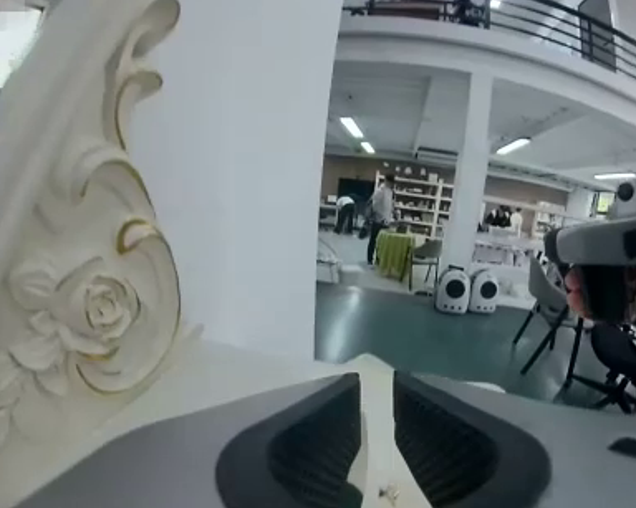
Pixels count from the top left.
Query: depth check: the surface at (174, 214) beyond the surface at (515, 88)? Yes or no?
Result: no
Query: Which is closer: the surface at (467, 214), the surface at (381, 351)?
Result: the surface at (381, 351)
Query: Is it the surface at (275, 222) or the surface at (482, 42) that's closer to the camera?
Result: the surface at (275, 222)
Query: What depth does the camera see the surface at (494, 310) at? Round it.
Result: 2.2m
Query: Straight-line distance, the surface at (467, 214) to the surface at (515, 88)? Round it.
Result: 1.5m
